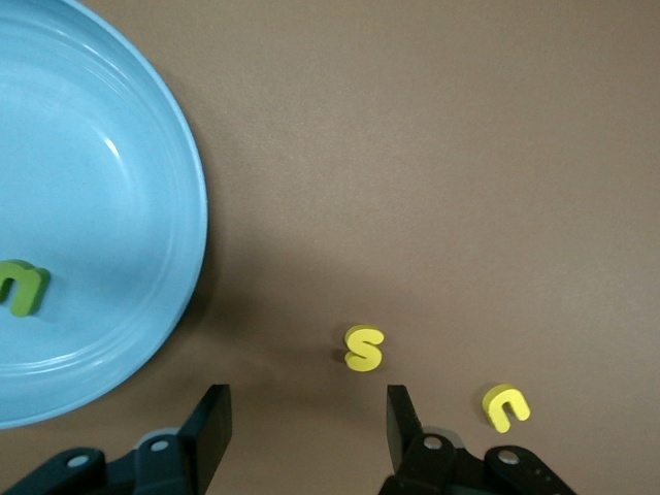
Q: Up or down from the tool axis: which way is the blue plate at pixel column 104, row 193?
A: up
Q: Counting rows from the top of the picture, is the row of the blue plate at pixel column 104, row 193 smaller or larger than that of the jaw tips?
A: smaller
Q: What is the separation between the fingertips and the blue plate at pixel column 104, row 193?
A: 13.9 cm
